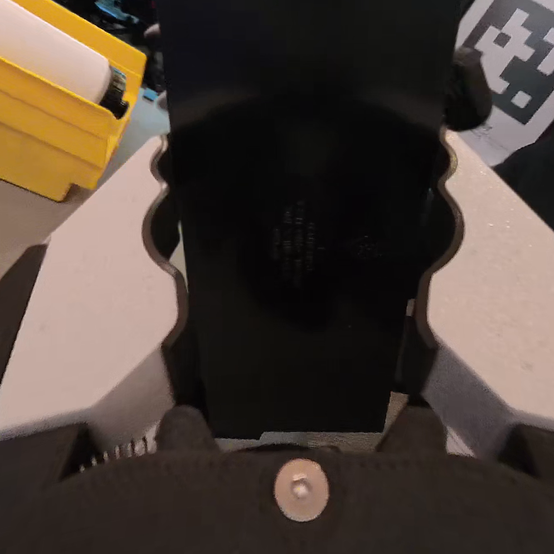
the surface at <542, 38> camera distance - 56 cm.
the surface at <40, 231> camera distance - 36 cm.
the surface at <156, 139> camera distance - 12 cm.
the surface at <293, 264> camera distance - 14 cm.
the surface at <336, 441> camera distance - 34 cm.
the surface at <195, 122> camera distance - 11 cm.
